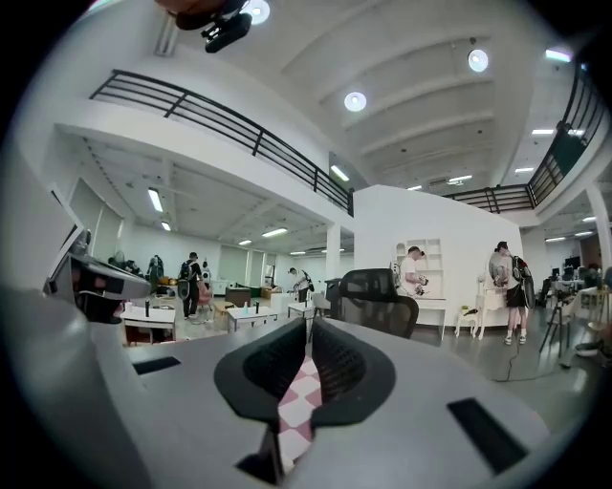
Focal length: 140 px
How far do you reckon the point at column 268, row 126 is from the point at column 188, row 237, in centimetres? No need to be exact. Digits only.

580

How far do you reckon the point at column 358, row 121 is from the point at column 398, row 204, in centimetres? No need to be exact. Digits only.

364

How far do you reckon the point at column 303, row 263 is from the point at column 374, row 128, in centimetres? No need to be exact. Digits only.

700

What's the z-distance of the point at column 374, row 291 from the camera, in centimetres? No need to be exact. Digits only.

74

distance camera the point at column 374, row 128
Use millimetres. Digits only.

4321

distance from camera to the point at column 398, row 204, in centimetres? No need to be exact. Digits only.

330

